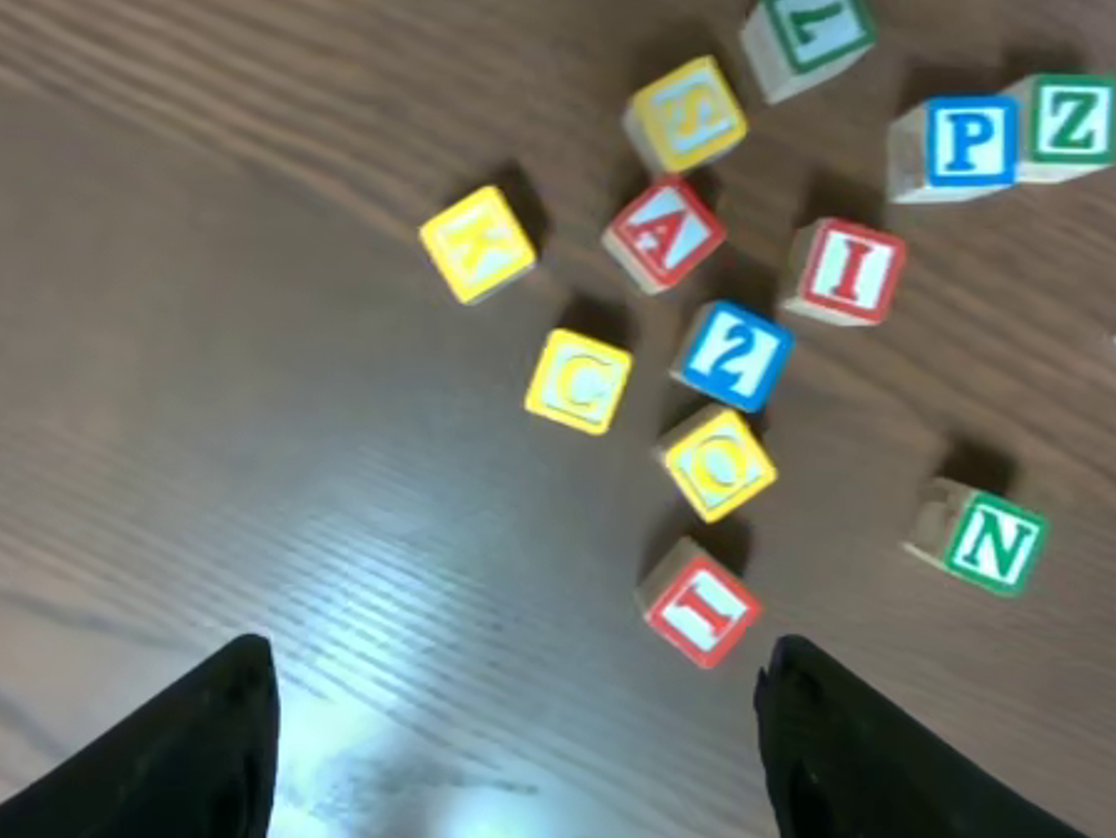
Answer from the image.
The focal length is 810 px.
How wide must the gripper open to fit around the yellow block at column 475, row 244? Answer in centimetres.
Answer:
3.0 centimetres
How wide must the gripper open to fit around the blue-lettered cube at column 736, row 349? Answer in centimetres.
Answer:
3.3 centimetres
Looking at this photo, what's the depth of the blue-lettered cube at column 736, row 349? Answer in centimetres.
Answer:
27.5 centimetres
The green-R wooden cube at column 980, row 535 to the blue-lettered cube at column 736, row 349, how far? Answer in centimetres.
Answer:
10.7 centimetres
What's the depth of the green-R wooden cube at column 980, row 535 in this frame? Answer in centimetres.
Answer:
27.8 centimetres
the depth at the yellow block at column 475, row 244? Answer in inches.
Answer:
10.8 inches
